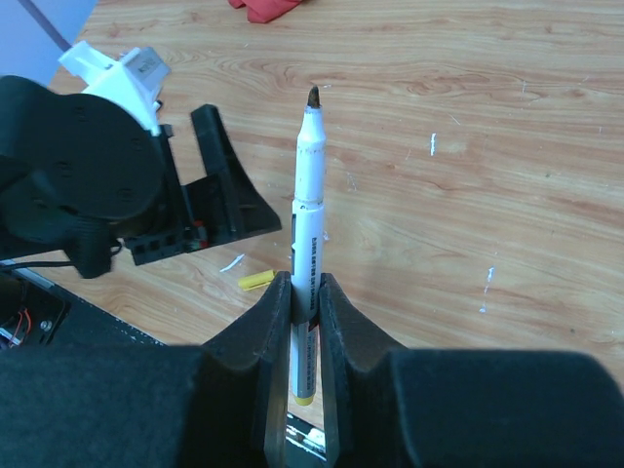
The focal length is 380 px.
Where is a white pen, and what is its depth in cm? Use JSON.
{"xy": [308, 210], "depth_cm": 11.4}
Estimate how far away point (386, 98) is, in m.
0.42
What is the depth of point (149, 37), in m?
0.64
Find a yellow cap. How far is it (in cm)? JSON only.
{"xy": [258, 280], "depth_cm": 40.1}
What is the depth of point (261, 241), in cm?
42.1
